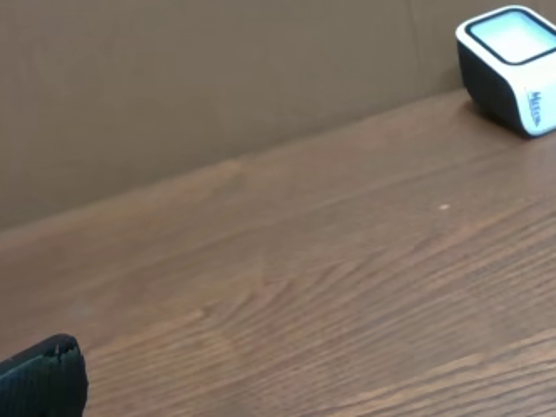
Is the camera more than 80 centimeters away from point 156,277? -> Nope
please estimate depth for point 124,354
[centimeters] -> 40.0 centimeters
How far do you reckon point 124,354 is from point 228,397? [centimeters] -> 10.1 centimeters
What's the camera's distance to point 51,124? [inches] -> 24.0 inches
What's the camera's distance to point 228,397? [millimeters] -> 333 millimeters
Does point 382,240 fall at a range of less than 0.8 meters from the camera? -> Yep
